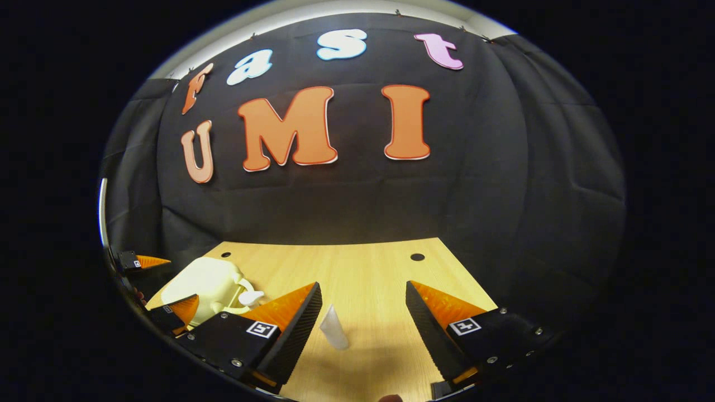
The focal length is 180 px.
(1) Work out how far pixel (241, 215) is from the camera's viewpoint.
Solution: Pixel (241, 215) sits about 69.8 cm away.
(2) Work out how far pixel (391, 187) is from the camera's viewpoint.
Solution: Pixel (391, 187) sits about 65.8 cm away.
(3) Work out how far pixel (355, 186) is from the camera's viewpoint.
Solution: Pixel (355, 186) sits about 65.3 cm away.
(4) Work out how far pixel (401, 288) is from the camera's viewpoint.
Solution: Pixel (401, 288) sits about 47.7 cm away.
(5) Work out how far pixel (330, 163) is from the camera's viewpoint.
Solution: Pixel (330, 163) sits about 61.1 cm away.
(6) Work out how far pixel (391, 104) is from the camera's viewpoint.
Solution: Pixel (391, 104) sits about 52.2 cm away.
